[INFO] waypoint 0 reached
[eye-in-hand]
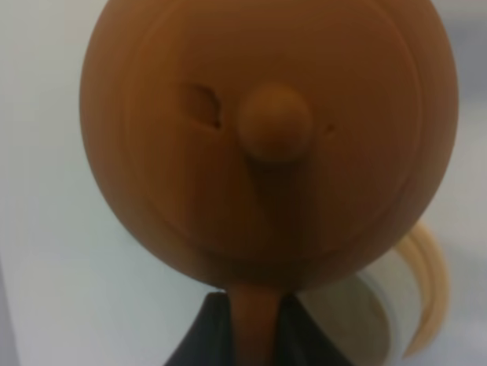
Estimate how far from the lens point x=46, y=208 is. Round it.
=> 34 centimeters
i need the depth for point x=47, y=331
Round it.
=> 37 centimeters
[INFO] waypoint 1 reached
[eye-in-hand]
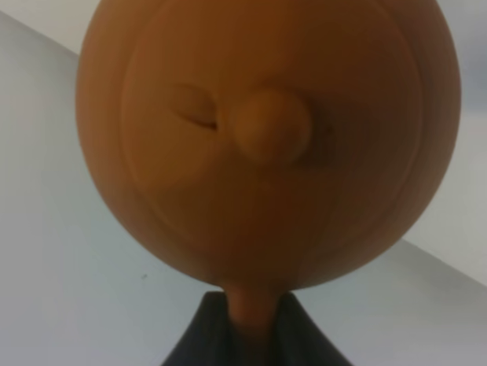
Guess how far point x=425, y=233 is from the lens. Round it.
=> 36 centimeters
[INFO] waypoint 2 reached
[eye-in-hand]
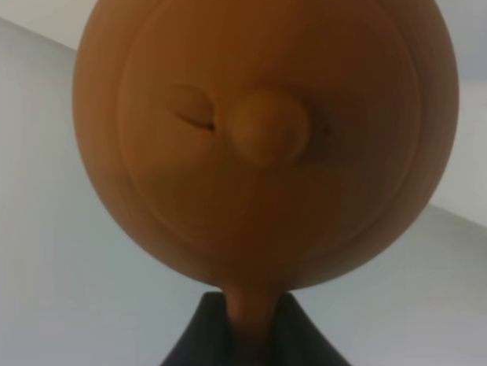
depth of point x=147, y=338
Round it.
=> 30 centimeters
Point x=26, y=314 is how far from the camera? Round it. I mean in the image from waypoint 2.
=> 28 centimeters
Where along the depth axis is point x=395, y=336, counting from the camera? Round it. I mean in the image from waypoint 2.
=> 34 centimeters
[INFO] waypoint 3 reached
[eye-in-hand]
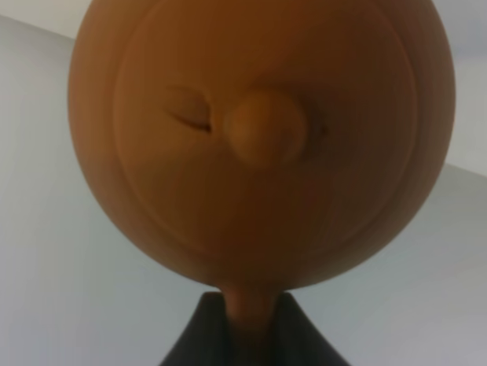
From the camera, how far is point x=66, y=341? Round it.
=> 28 centimeters
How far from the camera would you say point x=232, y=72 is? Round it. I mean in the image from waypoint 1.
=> 8 centimeters
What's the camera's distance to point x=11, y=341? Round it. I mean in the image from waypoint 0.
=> 40 centimeters
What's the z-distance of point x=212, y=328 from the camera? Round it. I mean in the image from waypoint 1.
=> 9 centimeters
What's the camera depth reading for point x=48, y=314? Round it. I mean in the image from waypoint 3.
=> 28 centimeters
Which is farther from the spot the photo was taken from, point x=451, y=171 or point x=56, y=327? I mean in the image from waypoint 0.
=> point x=56, y=327
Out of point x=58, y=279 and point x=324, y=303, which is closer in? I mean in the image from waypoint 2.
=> point x=58, y=279
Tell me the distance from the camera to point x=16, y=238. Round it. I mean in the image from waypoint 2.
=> 27 centimeters
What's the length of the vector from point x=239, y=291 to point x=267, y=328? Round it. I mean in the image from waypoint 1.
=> 1 centimeter
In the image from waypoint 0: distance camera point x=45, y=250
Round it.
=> 35 centimeters
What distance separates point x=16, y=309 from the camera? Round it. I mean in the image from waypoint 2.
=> 27 centimeters
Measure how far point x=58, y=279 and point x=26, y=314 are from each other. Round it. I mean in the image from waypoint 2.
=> 3 centimeters
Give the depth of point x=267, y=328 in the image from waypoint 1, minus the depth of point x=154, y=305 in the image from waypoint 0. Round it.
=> -20 centimeters
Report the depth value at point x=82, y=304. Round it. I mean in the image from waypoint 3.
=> 28 centimeters
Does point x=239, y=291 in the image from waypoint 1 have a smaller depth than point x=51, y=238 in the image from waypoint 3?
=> yes
